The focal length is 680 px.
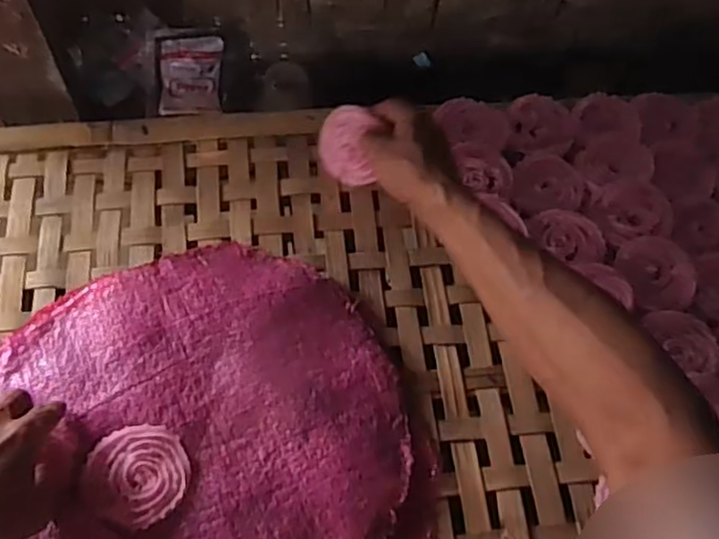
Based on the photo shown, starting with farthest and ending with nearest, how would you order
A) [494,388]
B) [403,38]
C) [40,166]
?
[403,38]
[40,166]
[494,388]

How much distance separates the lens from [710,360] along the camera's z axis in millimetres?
578

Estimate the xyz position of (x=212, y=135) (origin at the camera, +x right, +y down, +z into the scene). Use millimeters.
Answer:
(-147, -134, 674)

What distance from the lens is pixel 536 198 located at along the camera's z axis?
659 mm

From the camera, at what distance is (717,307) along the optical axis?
604 millimetres

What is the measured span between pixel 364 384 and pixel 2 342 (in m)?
0.30

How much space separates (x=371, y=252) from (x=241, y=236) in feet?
0.40

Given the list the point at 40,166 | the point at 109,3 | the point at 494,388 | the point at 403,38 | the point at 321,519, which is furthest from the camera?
the point at 403,38

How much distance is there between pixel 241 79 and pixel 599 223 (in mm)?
447

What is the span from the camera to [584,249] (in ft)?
2.06

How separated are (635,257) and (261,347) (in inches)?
13.70

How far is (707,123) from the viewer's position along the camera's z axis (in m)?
0.70

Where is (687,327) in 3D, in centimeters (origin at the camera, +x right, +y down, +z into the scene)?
(28.3, 5.1, 58.9)

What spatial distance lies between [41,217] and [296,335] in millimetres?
269

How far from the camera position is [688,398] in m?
0.38

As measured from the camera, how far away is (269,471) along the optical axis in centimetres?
51.1

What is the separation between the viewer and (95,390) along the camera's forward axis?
0.53 meters

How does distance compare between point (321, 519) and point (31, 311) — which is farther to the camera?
point (31, 311)

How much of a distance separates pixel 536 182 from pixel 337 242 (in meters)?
0.20

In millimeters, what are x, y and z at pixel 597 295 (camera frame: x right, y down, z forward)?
(151, 17, 431)

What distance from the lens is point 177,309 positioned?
1.853 ft

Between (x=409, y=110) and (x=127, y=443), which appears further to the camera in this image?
(x=409, y=110)

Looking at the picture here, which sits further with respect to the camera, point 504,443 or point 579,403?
point 504,443
